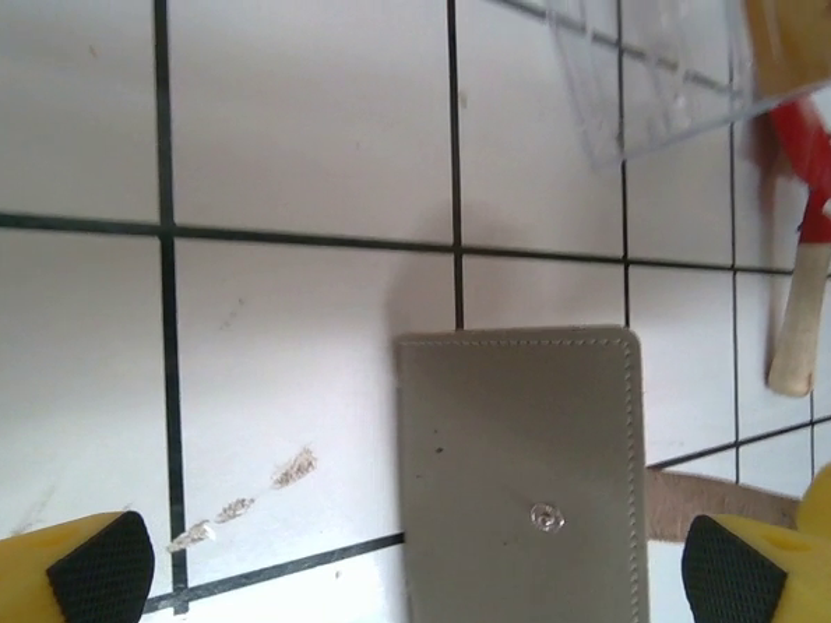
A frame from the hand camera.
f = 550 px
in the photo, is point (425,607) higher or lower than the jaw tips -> Lower
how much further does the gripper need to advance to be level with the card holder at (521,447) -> 6.0 cm
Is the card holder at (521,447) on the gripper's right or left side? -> Right
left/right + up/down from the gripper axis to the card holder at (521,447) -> 3.0 cm to the right and 2.6 cm down
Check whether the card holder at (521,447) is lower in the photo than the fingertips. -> No
